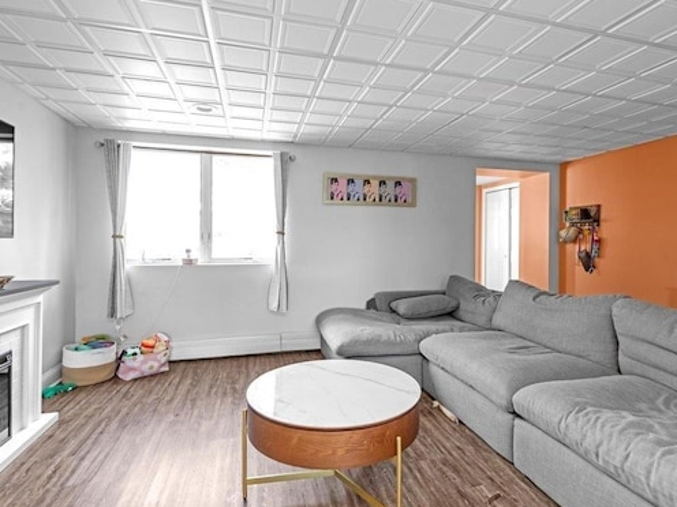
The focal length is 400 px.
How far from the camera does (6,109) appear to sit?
2919 mm

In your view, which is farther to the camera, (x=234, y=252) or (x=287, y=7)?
(x=234, y=252)

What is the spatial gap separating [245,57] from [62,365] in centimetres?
319

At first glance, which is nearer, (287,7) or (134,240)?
(287,7)

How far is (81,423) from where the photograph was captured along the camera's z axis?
2872mm

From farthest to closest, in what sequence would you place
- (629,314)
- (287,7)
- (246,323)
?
(246,323)
(629,314)
(287,7)

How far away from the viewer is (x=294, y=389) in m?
2.08

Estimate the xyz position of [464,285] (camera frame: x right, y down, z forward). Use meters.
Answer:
(1.46, 0.37, 4.48)

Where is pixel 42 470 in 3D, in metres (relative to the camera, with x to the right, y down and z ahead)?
(-1.61, 1.19, 2.28)

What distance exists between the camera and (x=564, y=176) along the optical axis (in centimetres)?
542

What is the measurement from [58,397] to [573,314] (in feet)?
13.4

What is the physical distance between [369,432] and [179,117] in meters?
3.23

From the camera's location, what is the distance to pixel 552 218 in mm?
5438

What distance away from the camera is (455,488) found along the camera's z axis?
6.59 ft

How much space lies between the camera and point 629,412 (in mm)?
1826

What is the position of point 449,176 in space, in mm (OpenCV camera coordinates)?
(1463, -1010, 5092)

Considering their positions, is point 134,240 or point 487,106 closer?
point 487,106

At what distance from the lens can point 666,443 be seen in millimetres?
1514

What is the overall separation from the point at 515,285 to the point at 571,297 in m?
0.66

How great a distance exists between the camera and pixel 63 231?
12.8ft

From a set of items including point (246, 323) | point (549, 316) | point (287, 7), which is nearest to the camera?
point (287, 7)

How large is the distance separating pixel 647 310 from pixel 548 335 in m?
0.73

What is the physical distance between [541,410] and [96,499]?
2.24m
